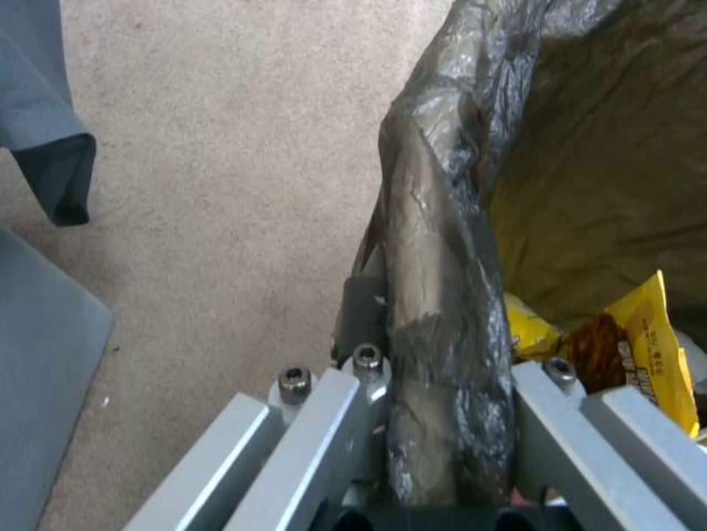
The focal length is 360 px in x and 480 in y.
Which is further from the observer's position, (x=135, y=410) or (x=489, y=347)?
(x=135, y=410)

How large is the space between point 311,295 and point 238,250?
7.8 cm

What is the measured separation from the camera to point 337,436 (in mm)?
81

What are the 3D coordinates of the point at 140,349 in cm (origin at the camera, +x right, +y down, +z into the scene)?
(-18.8, 5.3, 31.5)

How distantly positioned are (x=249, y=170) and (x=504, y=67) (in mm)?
288

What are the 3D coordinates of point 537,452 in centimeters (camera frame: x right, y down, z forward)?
(4.2, 3.2, 8.2)

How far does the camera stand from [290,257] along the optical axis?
346 millimetres

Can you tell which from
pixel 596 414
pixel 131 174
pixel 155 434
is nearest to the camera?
pixel 596 414

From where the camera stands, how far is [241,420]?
8.5 centimetres

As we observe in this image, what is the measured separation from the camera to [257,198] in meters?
0.358

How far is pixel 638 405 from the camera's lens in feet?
0.273

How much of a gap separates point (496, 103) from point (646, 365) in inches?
5.42

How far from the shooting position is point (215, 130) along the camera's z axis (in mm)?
374

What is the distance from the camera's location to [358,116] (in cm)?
39.2

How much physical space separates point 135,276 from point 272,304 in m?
0.128

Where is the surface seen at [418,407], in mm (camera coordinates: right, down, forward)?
(16, 26, 89)

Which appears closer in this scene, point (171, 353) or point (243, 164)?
point (171, 353)

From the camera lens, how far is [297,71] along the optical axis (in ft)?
1.314

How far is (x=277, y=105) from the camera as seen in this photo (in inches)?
15.26

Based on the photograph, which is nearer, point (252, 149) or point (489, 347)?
point (489, 347)

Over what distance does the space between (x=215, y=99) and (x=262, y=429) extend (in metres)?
0.362

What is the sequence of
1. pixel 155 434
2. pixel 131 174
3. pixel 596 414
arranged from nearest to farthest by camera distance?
pixel 596 414 → pixel 155 434 → pixel 131 174

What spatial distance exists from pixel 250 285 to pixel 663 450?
307 millimetres
